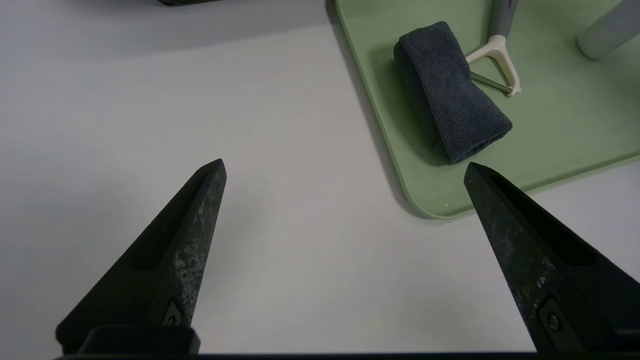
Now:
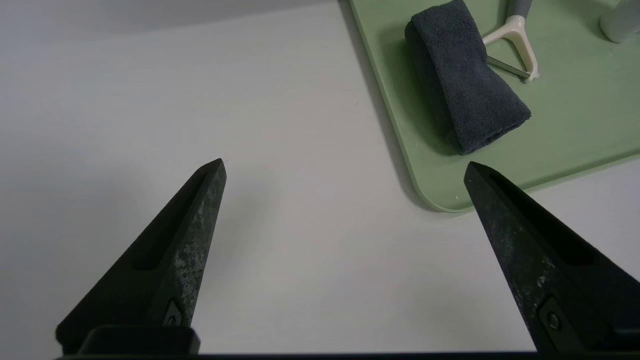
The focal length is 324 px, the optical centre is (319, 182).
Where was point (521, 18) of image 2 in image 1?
[502, 37]
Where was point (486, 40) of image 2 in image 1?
[470, 58]
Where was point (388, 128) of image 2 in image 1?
[380, 140]
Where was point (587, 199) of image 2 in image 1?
[572, 206]
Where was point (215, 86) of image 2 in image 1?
[216, 103]
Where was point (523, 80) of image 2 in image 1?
[506, 94]
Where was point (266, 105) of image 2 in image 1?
[264, 120]
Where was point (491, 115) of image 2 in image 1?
[475, 126]
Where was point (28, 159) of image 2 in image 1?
[41, 172]
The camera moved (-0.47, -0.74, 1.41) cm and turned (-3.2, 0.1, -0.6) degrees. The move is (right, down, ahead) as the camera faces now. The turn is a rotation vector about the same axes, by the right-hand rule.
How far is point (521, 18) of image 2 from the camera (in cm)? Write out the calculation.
Same point in image 1: (502, 37)
Lens distortion: small
Corrected for the turn = (502, 37) rotated by (3.2, -0.1, 0.6) degrees = (508, 17)
Parallax in x = 508 - 521 = -13 px
Pixels from centre = 508 - 319 = 189 px
Depth = (focal length * move right - pixels from centre * move ahead) / parallax = (324 * (-0.47) - 189 * 1.41) / (-13) = (-152.28 - 266.49) / (-13) = -418.77 / (-13) = 32.2 cm
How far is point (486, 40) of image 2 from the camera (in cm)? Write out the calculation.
Same point in image 1: (470, 58)
Lens distortion: small
Corrected for the turn = (470, 58) rotated by (3.2, -0.1, 0.6) degrees = (474, 39)
Parallax in x = 474 - 486 = -12 px
Pixels from centre = 474 - 319 = 155 px
Depth = (focal length * move right - pixels from centre * move ahead) / parallax = (324 * (-0.47) - 155 * 1.41) / (-12) = (-152.28 - 218.55) / (-12) = -370.83 / (-12) = 30.9 cm
